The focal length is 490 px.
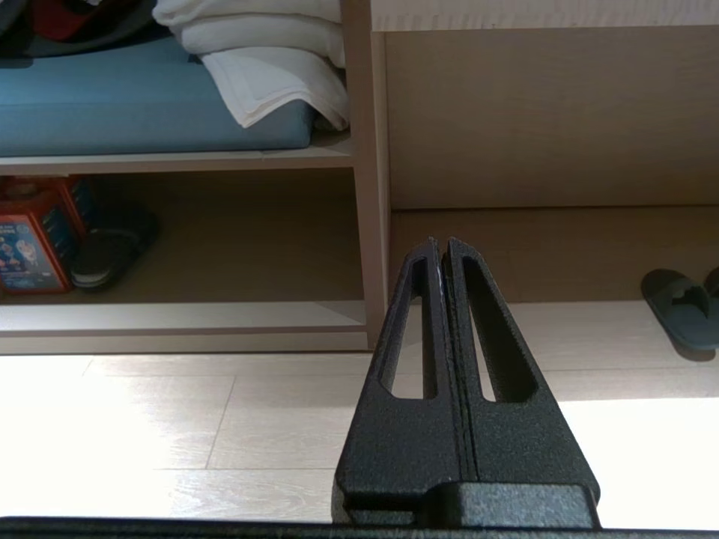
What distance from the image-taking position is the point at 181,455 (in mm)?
845

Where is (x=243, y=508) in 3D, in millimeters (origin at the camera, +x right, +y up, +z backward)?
(-178, -370, -764)

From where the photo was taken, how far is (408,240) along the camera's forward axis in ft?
4.014

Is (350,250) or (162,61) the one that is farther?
(350,250)

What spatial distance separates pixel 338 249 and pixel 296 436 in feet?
1.433

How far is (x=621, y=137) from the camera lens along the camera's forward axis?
1.185 m

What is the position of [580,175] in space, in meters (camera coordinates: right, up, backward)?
(0.590, 0.251, -1.256)

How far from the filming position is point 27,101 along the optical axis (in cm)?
74.9

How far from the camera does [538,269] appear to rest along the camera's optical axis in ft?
3.703

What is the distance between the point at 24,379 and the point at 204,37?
751 millimetres

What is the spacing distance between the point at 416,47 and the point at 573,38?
0.350 metres

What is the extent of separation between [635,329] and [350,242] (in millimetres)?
645

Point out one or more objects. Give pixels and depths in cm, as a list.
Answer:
- bulkier black shoe (108, 251): 109.0 cm
- shoe shelf (164, 315): 100.7 cm

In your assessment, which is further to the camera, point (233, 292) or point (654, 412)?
point (233, 292)

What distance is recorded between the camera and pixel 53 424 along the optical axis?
3.017 ft

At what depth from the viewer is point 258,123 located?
722mm

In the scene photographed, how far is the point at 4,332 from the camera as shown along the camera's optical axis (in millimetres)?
1017

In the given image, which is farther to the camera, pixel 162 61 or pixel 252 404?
pixel 252 404
